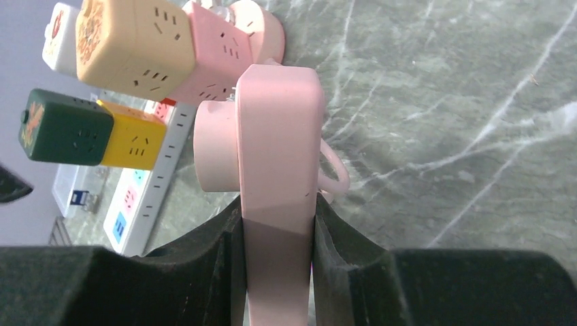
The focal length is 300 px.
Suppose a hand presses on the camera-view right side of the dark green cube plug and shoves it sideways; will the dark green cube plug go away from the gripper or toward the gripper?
Away from the gripper.
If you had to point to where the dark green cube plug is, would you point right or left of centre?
Left.
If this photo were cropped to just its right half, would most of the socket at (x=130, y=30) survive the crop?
No.
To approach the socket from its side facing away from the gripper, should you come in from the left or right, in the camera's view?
Left.
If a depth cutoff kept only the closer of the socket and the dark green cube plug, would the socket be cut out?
No.
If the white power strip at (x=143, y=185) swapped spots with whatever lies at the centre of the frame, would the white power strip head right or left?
Right.
